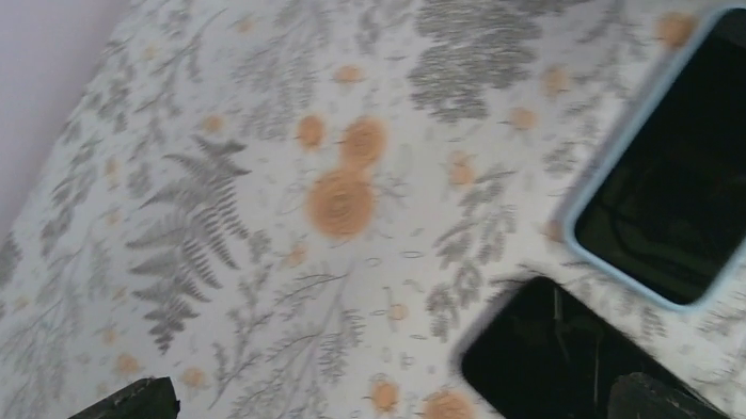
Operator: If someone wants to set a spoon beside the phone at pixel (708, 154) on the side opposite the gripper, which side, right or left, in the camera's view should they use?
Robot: Right
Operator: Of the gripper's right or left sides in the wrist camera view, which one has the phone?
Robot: Right
